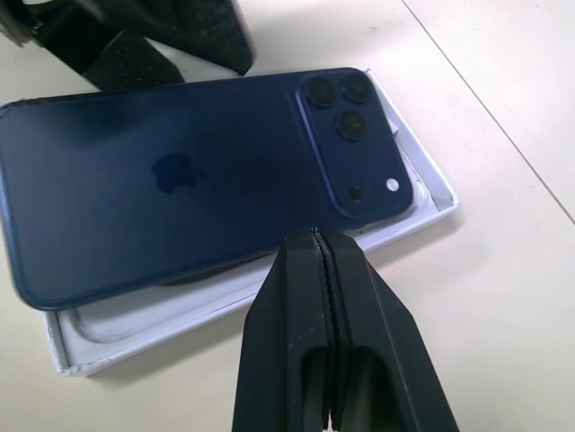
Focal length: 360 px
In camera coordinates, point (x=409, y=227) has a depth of 18.0 centimetres.
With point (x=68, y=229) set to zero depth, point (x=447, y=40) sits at 14.8 centimetres.
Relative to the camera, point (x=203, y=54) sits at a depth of 11.5 centimetres.
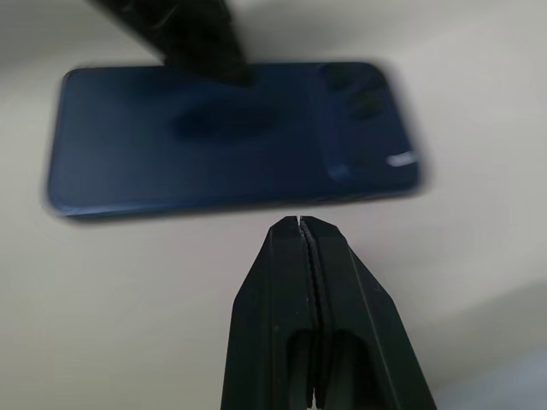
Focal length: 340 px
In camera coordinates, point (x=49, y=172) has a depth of 13.0 centimetres.
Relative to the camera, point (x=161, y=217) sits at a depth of 13.0 centimetres.
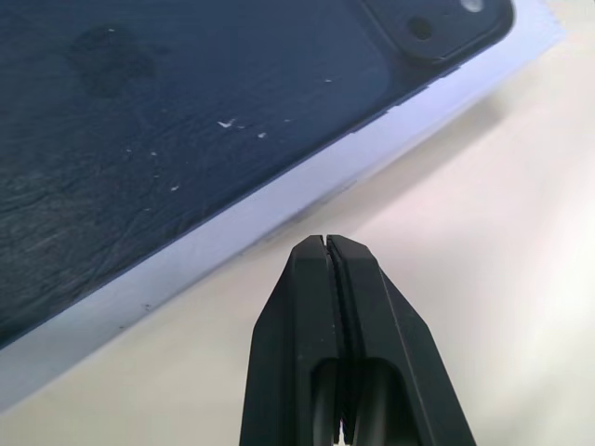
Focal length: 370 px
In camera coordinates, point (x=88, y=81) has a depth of 8.4 centimetres.
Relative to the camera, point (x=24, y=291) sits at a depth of 7.5 centimetres.
